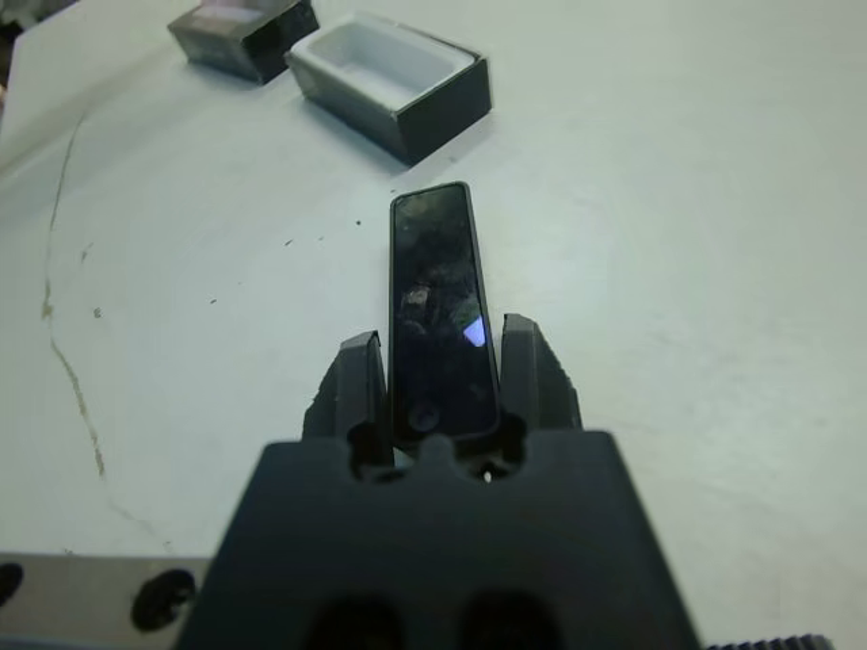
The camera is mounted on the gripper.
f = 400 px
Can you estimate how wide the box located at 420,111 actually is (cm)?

Somewhere near 5.1 cm.

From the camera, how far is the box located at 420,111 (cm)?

15.7 cm or so.

